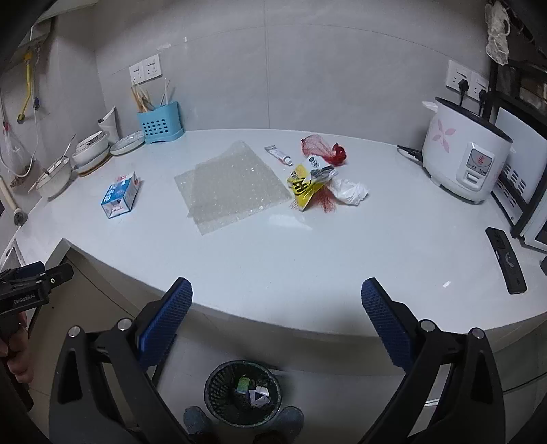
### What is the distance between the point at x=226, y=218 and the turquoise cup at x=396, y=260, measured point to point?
No turquoise cup in view, so I can't say.

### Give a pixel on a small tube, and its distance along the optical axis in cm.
x=279, y=155, 45.4 centimetres

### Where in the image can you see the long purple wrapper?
The camera can't see the long purple wrapper from here.

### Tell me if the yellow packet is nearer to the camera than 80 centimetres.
Yes

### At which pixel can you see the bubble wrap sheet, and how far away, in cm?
x=232, y=186, 39.5 centimetres

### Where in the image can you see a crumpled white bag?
x=350, y=191

